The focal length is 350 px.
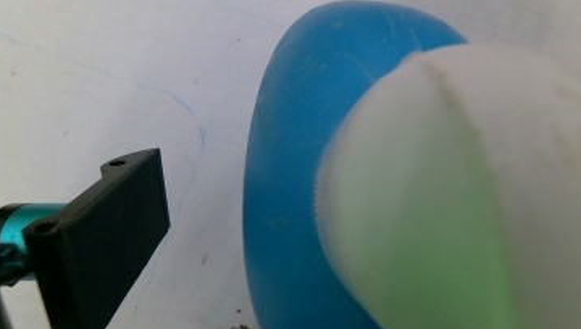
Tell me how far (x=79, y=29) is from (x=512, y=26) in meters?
0.30

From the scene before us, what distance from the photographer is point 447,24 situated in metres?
0.24

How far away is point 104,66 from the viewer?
0.722 feet

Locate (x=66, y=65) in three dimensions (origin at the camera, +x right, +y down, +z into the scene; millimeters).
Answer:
(-140, -63, 219)

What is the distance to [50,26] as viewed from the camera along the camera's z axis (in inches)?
8.75

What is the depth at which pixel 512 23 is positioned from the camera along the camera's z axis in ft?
0.81

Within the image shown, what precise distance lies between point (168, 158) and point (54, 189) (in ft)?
0.22

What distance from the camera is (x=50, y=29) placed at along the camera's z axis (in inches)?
8.74

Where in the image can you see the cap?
(491,195)

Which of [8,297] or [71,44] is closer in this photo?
[8,297]

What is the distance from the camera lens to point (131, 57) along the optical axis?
0.729 feet

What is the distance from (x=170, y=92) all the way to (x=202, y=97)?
0.80 inches

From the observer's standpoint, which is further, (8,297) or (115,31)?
(115,31)

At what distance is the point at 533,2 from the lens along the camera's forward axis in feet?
0.82

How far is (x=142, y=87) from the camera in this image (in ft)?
0.72

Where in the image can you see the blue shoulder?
[296,204]

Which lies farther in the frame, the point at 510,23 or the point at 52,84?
the point at 510,23

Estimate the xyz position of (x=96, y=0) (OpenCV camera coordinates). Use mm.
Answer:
(-128, -108, 227)

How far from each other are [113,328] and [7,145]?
4.91 inches
